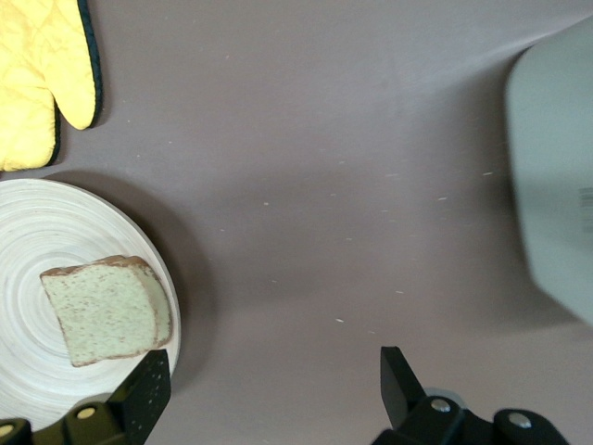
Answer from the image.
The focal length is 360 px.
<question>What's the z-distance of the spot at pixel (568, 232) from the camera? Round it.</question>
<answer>about 26 centimeters</answer>
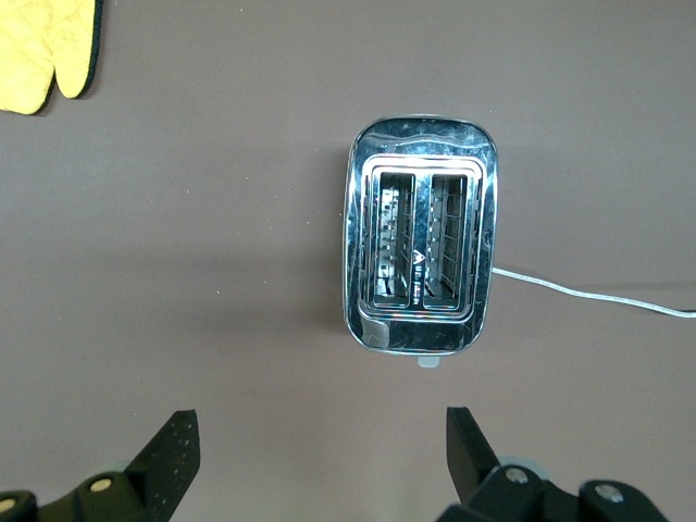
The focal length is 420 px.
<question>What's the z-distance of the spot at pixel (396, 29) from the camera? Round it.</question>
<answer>about 57 centimeters</answer>
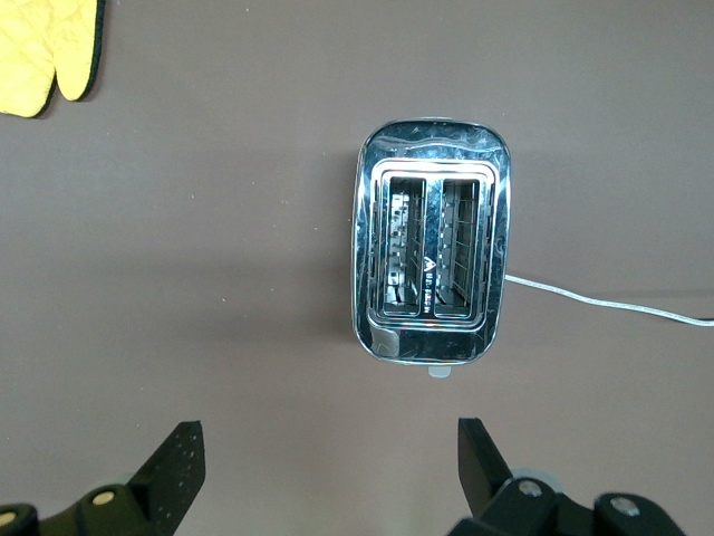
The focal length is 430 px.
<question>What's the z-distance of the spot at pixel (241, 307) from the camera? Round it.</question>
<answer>about 63 centimeters</answer>
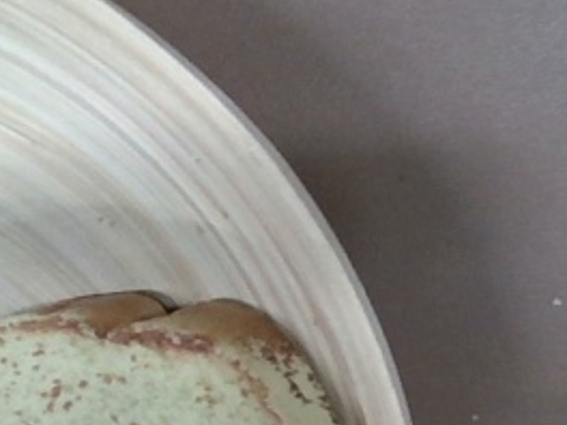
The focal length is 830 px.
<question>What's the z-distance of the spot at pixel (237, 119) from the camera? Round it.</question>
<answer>about 17 centimeters</answer>
